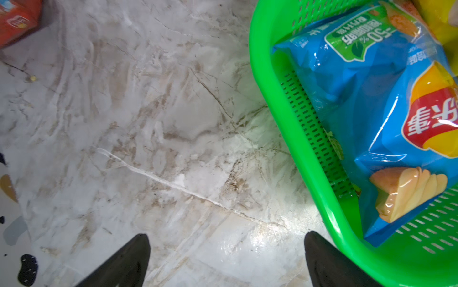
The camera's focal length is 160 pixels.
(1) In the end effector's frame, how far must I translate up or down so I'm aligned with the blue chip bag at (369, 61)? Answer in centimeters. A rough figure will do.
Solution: up 9
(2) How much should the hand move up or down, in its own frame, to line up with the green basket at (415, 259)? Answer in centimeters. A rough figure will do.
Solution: down 5
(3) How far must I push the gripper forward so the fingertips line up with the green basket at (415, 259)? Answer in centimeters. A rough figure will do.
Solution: 2
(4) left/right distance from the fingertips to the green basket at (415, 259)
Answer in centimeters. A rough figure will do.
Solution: right 16
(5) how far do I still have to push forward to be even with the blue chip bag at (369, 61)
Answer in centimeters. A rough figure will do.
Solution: 8
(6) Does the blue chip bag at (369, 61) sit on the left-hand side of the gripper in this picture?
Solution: nope
